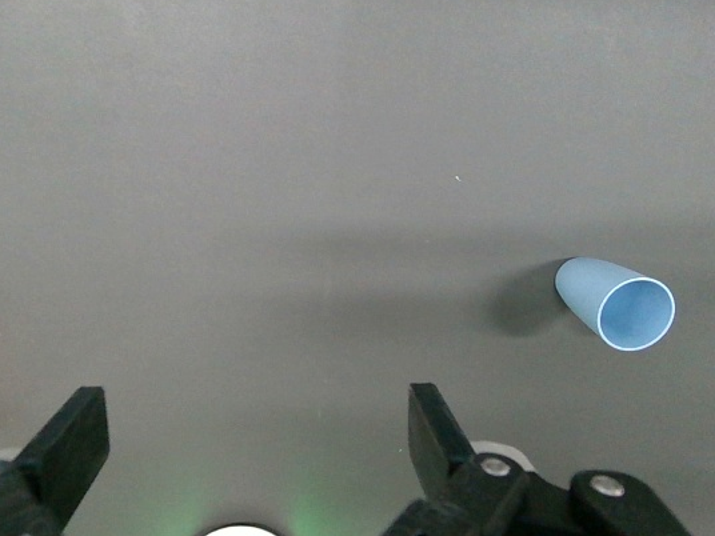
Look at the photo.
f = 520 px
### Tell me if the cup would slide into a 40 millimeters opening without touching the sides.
no

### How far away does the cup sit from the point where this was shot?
568 millimeters

